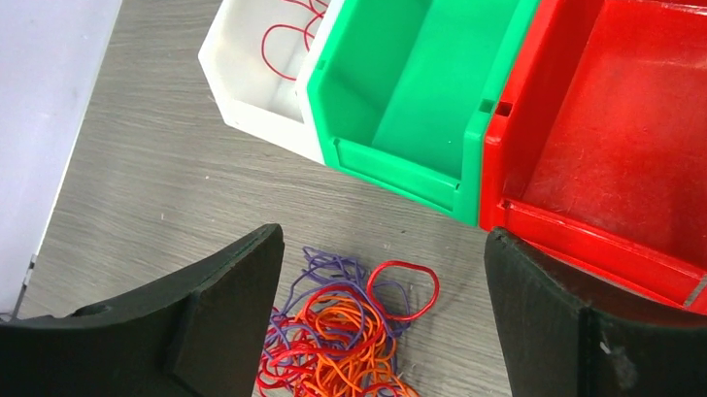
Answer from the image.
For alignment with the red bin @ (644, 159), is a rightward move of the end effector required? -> yes
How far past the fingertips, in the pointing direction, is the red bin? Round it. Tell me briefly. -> Something like 8 cm.
